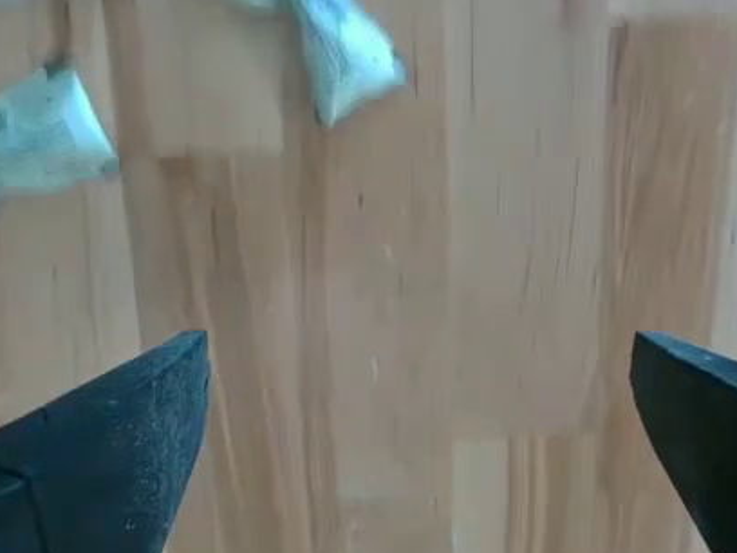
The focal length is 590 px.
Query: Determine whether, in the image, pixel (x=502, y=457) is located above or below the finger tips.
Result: below
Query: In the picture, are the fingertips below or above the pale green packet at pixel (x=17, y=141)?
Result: below
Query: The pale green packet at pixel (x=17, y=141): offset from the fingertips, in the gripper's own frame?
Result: left by 102 mm, up by 30 mm, forward by 54 mm
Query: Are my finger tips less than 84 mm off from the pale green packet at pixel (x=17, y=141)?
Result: no
